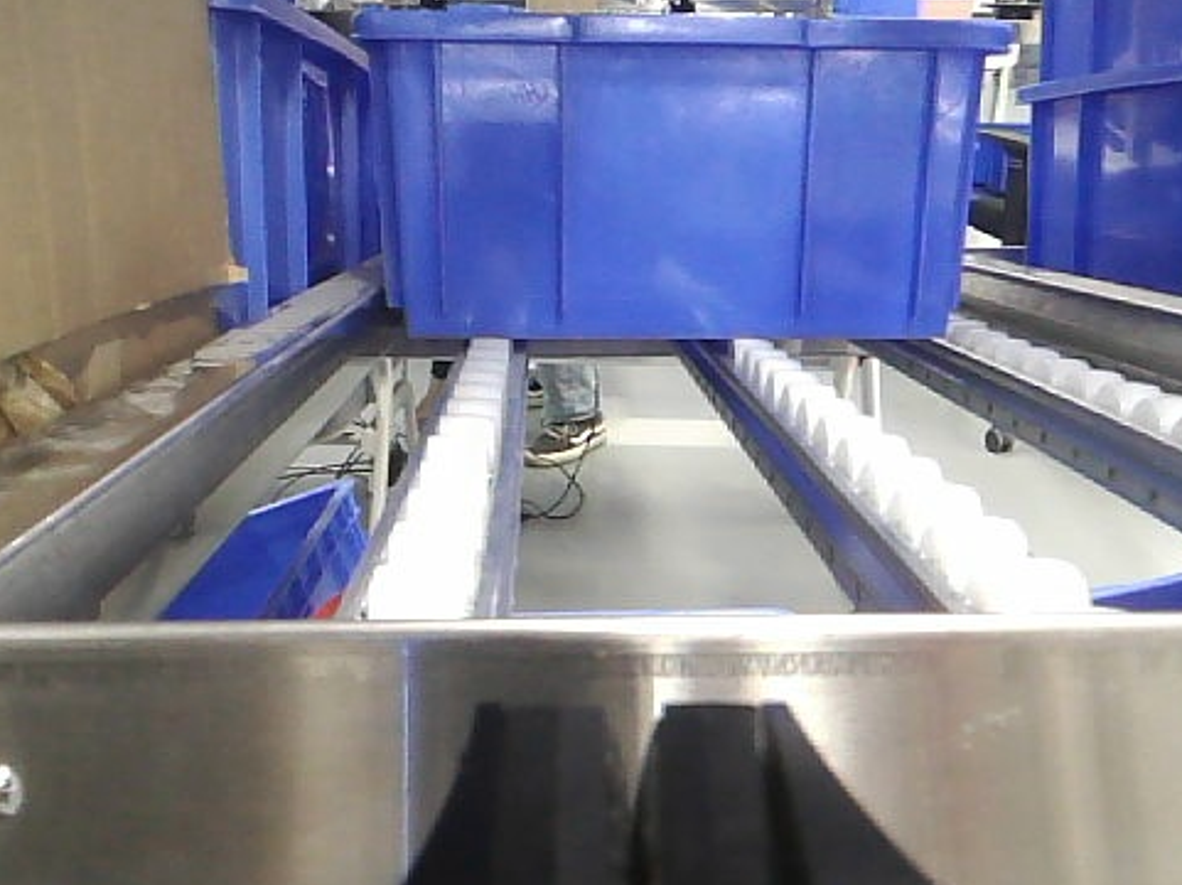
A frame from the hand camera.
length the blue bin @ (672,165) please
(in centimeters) 33.9
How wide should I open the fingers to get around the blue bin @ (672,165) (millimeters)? 177
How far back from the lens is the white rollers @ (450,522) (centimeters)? 34.4
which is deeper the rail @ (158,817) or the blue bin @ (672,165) blue bin
